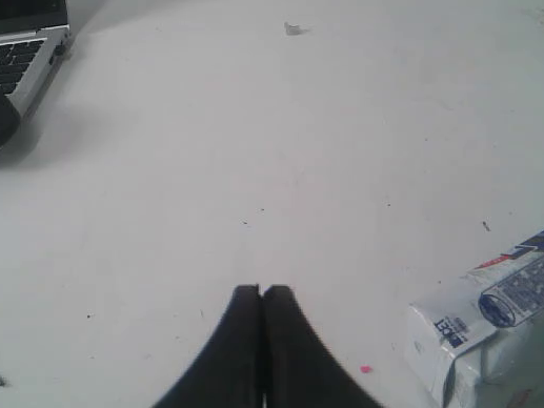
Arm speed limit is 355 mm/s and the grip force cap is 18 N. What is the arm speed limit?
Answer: The arm speed limit is 355 mm/s.
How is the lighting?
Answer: Soft and fairly even
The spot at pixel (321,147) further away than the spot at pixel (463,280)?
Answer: Yes.
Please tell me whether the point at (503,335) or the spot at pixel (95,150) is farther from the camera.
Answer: The spot at pixel (95,150).
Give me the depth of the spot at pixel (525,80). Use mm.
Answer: About 404 mm.
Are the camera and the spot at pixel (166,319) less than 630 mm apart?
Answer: Yes.
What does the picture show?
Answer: A pale, speckled surface with part of a laptop at the top left, a crumpled white printed package at the right, and a dark gripper at the bottom.
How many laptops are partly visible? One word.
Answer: One
